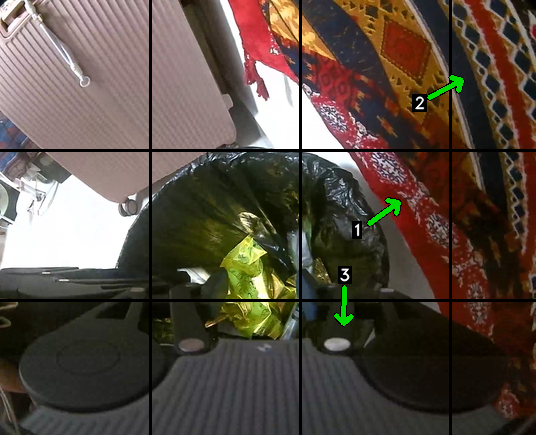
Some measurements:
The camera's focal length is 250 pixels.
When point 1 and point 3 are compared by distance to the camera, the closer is point 3.
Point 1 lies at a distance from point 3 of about 12 cm.
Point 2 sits 6 cm from the camera.
